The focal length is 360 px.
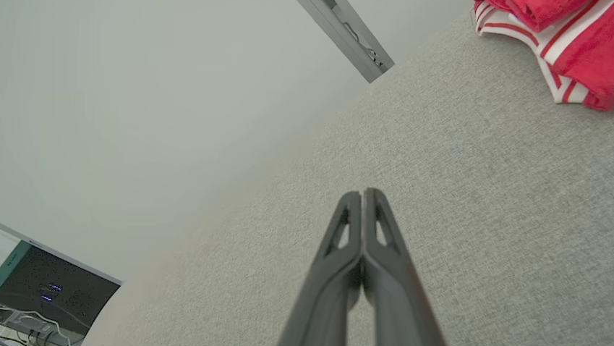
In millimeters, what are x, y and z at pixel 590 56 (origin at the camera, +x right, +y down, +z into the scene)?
(144, -60, 162)

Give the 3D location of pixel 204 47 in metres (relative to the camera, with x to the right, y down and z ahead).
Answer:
(-0.196, -0.242, 0.716)

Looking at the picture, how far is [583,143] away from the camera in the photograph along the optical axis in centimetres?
16.7

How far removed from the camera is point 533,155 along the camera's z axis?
0.606 ft

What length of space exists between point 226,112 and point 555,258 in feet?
2.390

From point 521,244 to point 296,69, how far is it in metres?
0.625

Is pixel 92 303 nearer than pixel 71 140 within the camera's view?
No

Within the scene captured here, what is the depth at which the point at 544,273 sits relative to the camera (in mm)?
148

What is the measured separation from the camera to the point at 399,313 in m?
0.063

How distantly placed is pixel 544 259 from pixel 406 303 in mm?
126

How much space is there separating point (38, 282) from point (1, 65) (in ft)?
3.672

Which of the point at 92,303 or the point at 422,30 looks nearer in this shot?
the point at 422,30

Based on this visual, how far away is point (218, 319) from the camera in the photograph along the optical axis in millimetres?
326

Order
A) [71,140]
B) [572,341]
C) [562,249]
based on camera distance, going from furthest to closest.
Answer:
1. [71,140]
2. [562,249]
3. [572,341]

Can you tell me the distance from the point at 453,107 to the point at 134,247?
1.045 m

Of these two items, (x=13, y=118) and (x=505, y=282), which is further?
(x=13, y=118)

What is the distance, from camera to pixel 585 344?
4.86 inches

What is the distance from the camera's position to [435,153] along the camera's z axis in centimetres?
24.5

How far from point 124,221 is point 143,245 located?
9.6 cm

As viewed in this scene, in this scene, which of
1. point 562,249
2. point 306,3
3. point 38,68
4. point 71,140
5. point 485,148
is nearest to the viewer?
point 562,249

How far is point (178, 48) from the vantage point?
0.721 meters

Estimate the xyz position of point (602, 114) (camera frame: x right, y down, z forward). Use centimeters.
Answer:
(15.7, -3.1, 16.8)

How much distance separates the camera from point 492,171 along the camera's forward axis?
0.653 ft
